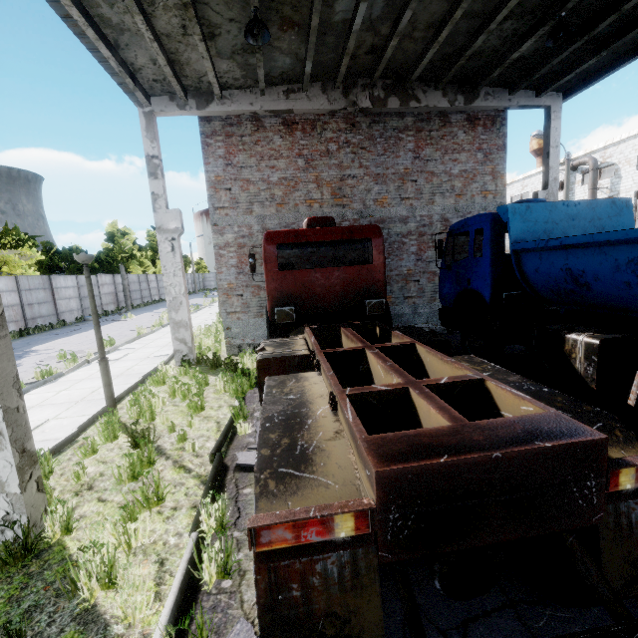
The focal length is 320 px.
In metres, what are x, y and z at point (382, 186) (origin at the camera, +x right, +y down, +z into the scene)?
(2.21, -4.60, 11.12)

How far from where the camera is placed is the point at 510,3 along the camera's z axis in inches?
270

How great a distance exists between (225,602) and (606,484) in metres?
3.00

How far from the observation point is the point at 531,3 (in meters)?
7.20

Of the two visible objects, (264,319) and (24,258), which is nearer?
(264,319)

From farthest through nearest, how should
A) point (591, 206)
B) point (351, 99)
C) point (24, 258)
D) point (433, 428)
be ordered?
point (24, 258), point (351, 99), point (591, 206), point (433, 428)

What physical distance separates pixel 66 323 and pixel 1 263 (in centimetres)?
735

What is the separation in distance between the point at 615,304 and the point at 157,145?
11.5 m

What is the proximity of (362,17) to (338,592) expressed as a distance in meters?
9.77

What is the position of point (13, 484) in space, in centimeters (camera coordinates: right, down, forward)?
(-331, 180, 346)

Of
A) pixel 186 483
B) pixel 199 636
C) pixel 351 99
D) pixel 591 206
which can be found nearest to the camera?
pixel 199 636

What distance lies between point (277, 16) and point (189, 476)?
365 inches

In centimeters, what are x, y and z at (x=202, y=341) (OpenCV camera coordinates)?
(-463, 89, 1271)

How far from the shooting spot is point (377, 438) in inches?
79.5

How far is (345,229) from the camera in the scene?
741 cm

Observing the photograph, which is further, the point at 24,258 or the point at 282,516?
the point at 24,258

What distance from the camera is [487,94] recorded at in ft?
34.0

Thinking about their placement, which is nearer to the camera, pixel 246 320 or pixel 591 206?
pixel 591 206

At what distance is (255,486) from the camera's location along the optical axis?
6.81 ft

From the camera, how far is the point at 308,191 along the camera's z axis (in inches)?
427

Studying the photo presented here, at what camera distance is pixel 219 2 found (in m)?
6.46

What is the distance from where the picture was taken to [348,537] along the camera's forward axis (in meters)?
1.76

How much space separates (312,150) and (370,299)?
6.21 metres
